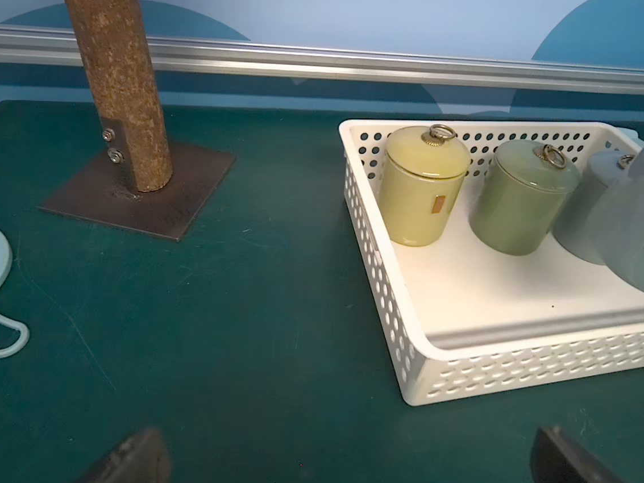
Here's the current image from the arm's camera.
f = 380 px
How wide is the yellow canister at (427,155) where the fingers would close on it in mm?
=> Probably around 70 millimetres.
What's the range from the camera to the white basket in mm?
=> The camera is 327 millimetres from the white basket.
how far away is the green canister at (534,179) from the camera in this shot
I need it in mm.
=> Close to 337 millimetres.
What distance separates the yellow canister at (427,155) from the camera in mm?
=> Estimated at 333 millimetres.
